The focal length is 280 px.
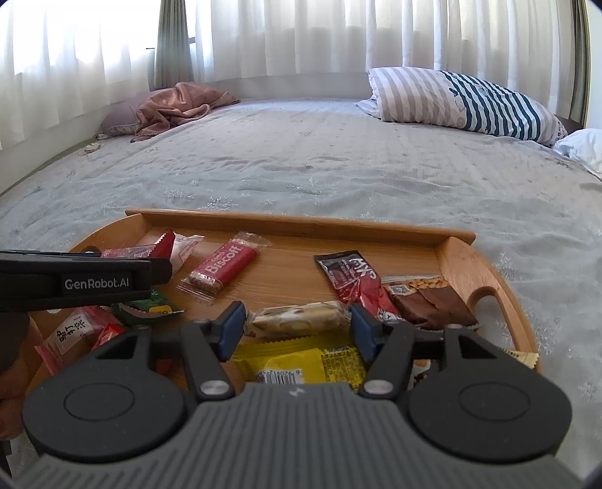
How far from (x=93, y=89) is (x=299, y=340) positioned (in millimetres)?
1311

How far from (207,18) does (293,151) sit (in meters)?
1.32

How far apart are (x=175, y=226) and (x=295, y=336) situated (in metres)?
0.19

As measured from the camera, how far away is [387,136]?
0.65 m

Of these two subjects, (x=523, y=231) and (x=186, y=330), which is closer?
(x=186, y=330)

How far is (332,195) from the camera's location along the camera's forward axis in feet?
1.11

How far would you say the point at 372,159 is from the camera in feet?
1.56

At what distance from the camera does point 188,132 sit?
0.74 m

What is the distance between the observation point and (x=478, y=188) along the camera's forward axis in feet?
1.26

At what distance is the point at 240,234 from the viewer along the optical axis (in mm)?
260

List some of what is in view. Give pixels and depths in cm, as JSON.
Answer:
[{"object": "pale nougat bar", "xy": [299, 315], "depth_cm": 15.8}, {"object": "yellow packet", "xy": [301, 363], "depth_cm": 13.3}, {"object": "dark MIX sachet", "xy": [352, 278], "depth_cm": 19.7}]

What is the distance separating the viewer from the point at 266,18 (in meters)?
1.12

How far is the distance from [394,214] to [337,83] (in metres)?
1.23

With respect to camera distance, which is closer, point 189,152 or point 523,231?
point 523,231

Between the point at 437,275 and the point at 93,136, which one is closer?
the point at 437,275

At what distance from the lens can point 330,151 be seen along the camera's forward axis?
0.52 metres

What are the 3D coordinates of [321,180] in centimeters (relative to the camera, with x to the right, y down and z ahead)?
(3.1, -8.1, 37.8)

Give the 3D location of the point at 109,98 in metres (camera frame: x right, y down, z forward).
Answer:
(-0.858, -0.641, 0.935)
